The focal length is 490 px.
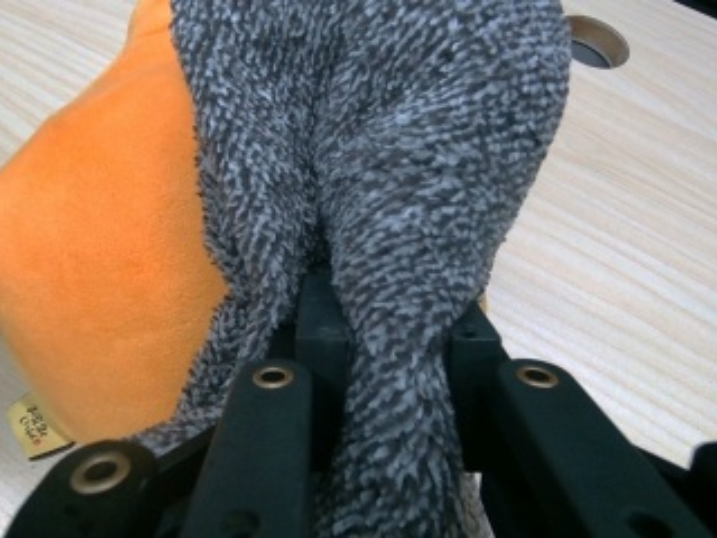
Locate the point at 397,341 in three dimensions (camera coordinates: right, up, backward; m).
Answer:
(0.006, -0.011, -0.076)

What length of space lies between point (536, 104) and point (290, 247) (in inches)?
1.98

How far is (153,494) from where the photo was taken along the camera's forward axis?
0.196ft

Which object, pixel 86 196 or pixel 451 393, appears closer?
pixel 451 393

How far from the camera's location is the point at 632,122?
28.4 centimetres

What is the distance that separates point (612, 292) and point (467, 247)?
17.3 centimetres

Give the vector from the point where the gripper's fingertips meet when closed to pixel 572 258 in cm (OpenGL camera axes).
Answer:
(9.6, 1.1, -11.9)

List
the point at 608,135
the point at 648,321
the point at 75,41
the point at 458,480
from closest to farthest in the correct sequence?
1. the point at 458,480
2. the point at 648,321
3. the point at 75,41
4. the point at 608,135

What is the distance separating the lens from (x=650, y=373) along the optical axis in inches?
8.30

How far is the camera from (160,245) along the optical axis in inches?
3.76

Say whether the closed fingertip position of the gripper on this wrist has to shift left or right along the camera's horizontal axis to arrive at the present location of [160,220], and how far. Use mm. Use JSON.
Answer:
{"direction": "left", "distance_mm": 42}

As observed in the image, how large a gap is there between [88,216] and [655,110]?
309 millimetres

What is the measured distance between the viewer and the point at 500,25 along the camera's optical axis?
0.288ft

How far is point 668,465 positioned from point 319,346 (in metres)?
0.051

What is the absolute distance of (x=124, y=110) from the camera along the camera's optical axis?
90 mm

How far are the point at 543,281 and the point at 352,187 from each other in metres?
0.161

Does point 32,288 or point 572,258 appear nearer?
point 32,288

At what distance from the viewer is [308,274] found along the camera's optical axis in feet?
0.312

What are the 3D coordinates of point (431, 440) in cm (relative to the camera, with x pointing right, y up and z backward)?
(1.0, -2.5, -7.1)

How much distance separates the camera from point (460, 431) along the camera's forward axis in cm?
7.9

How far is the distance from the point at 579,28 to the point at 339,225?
317mm

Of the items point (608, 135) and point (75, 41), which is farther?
point (608, 135)

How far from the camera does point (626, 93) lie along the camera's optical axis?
0.968 ft

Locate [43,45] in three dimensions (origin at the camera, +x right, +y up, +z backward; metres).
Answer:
(-0.164, 0.116, -0.243)

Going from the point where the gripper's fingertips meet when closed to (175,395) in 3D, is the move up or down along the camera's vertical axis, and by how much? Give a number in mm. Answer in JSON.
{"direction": "down", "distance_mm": 19}

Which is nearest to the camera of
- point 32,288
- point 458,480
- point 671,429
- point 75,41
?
point 458,480

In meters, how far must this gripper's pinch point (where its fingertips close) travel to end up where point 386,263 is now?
0.033
